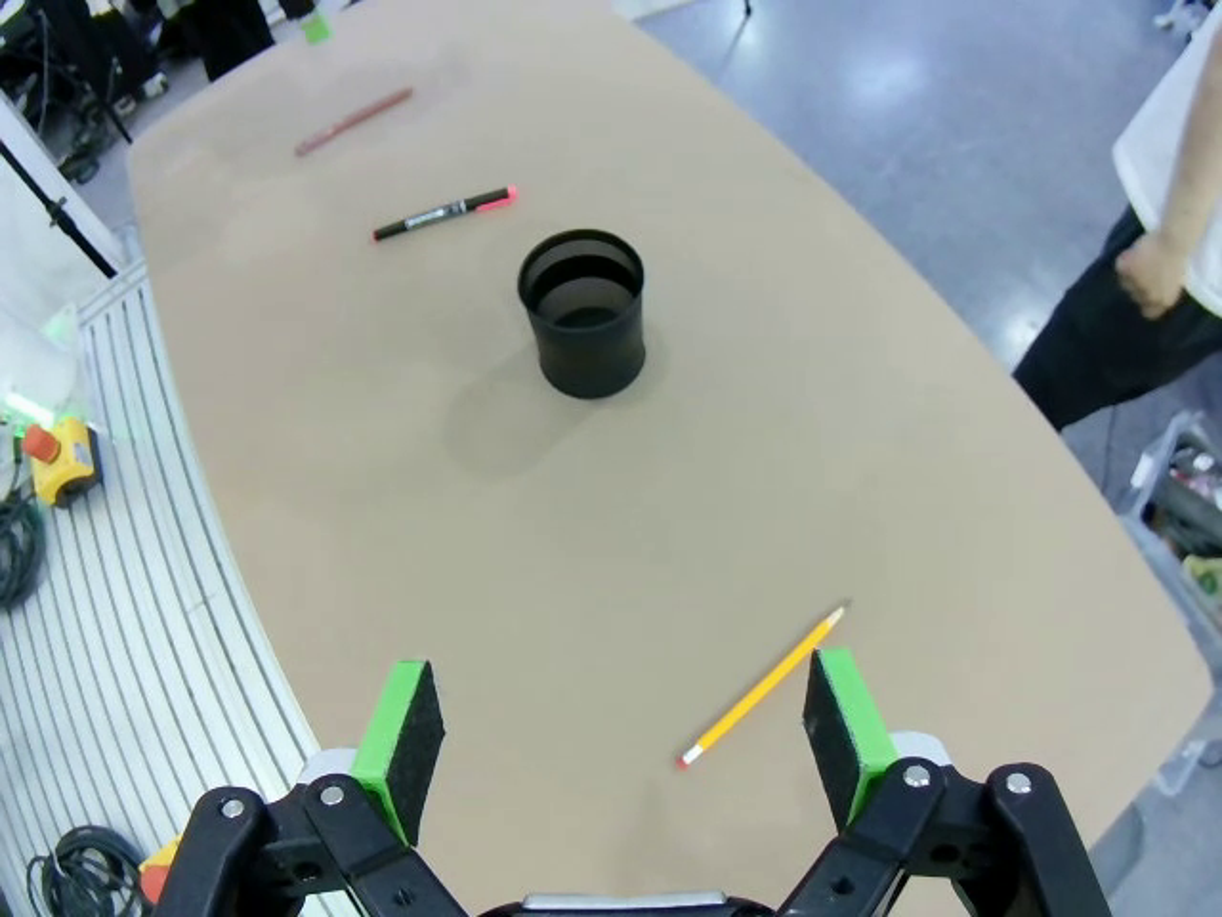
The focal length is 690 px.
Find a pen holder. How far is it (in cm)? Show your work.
Pixel: (583, 276)
Endpoints: (579, 230), (583, 398)
Span in the image = √((583 - 579)² + (398 - 230)²) = 168 px
Actual span ≈ 12.2 cm
Distance from the camera = focal length · actual span / span in the image = 690 · 12.2 / 168 = 50.1 cm
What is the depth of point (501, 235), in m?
0.576
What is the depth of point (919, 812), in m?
0.084
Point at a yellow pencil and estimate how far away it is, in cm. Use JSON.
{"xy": [825, 629], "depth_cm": 44.5}
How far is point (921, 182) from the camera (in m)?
1.764
